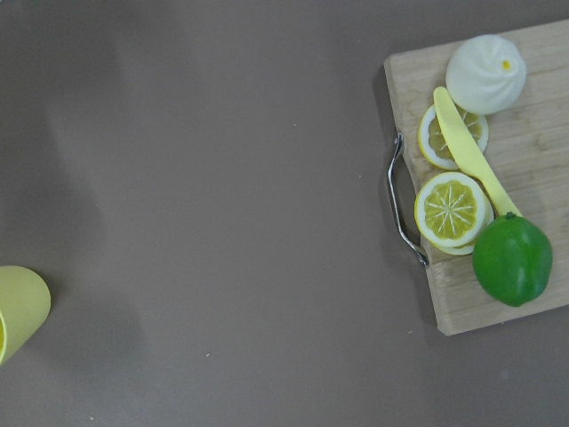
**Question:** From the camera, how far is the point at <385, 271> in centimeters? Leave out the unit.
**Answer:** 35.4

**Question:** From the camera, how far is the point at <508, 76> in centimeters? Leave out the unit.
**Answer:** 29.6

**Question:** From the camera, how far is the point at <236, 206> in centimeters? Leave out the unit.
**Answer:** 34.0

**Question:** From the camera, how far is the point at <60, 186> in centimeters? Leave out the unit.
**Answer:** 32.7

